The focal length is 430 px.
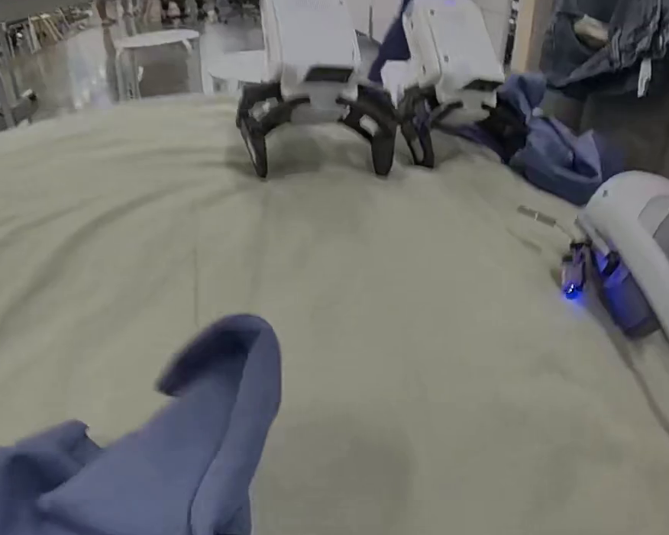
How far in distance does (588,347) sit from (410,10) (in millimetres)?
414

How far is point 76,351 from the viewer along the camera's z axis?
0.709ft

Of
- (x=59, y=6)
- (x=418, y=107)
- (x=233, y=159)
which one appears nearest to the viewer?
(x=233, y=159)

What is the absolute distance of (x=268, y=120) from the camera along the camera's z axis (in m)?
0.412

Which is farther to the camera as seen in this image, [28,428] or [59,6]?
[59,6]

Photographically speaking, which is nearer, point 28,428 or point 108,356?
point 28,428

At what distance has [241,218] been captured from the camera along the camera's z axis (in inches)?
13.43

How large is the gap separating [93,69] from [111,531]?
418.3 centimetres

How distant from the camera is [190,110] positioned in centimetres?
55.7

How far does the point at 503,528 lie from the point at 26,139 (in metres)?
0.667

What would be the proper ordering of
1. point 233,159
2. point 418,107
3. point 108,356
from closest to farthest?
1. point 108,356
2. point 233,159
3. point 418,107

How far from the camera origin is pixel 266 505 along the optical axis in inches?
6.55

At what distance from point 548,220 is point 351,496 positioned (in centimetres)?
33.2

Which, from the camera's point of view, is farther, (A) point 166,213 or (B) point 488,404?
(A) point 166,213

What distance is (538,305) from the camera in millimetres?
302

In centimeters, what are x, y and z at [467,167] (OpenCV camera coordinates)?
(15.0, -11.2, 47.3)

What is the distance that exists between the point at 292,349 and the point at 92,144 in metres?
0.394

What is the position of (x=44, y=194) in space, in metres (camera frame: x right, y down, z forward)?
(-0.278, -0.086, 0.362)

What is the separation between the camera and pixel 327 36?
1.299ft

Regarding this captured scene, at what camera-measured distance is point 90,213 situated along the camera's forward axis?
335 millimetres

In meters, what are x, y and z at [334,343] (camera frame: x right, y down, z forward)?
(0.000, 0.043, 0.247)

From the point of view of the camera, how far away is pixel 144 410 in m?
0.193

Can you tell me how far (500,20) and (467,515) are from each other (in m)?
3.119
